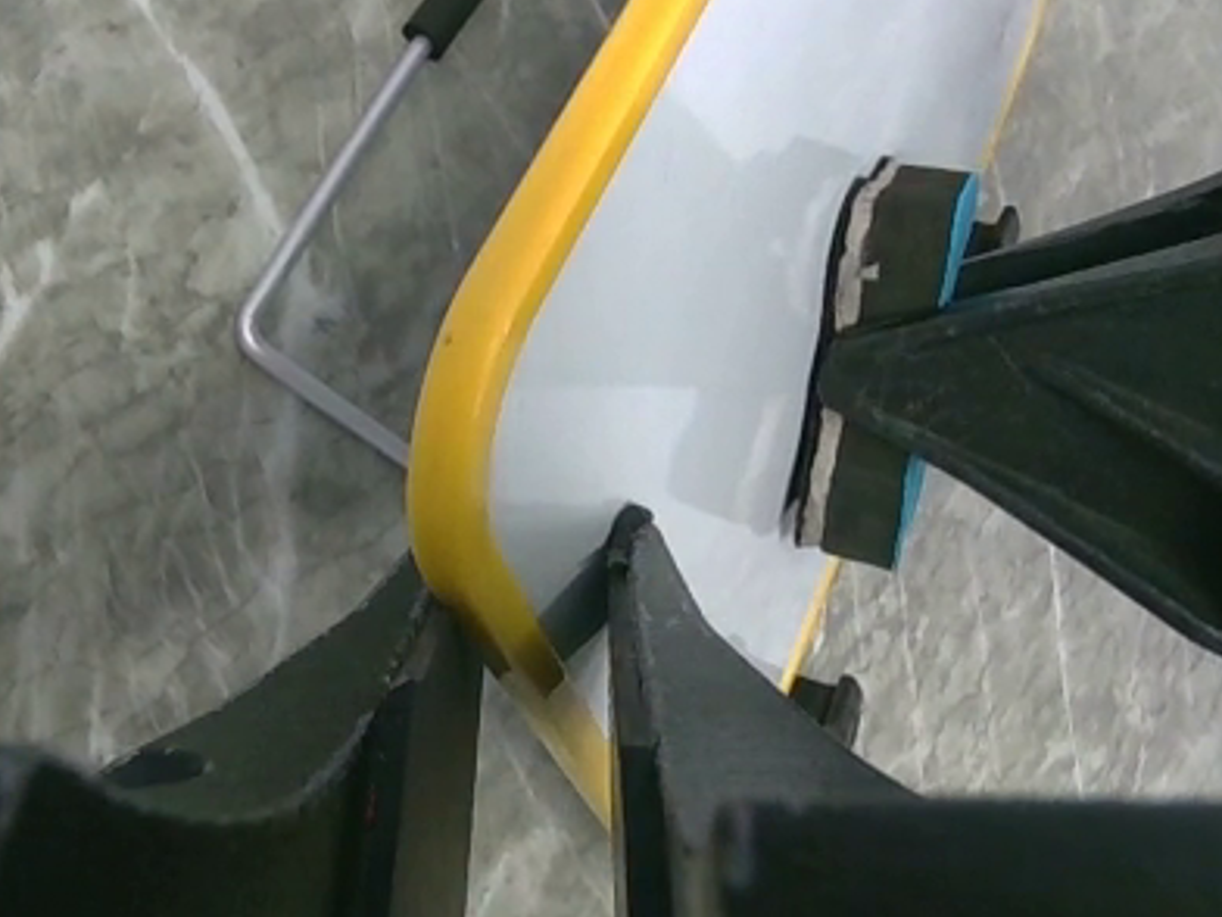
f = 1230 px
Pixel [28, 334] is 0 mm above the table.
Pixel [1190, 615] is 136 mm above the table.
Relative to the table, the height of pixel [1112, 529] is 126 mm.
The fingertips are 113 mm off the table.
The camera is 238 mm above the table.
